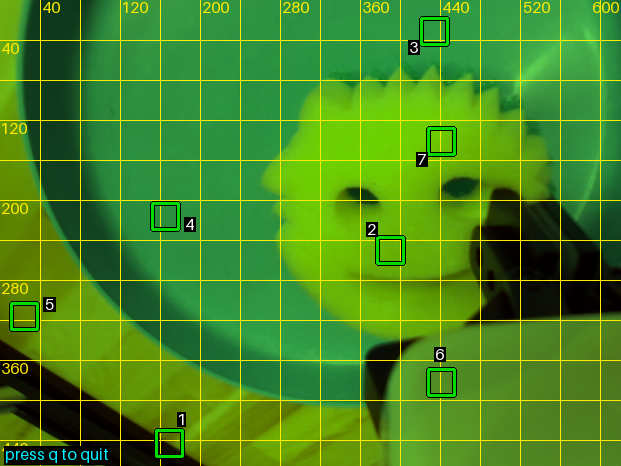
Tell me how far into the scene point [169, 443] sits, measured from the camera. Looks like 30.8 centimetres.
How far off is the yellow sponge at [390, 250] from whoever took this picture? The camera is 16.3 centimetres from the yellow sponge at [390, 250].
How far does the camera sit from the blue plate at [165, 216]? About 22.3 centimetres from the camera.
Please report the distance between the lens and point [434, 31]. It's 17.3 centimetres away.
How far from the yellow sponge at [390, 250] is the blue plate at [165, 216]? About 11.6 centimetres.
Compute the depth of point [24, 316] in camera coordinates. Roughly 26.5 centimetres.
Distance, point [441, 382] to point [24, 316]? Around 26.7 centimetres.
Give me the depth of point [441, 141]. Point [441, 141] sits about 14.0 centimetres away.
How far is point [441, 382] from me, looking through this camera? Close to 6.9 centimetres.
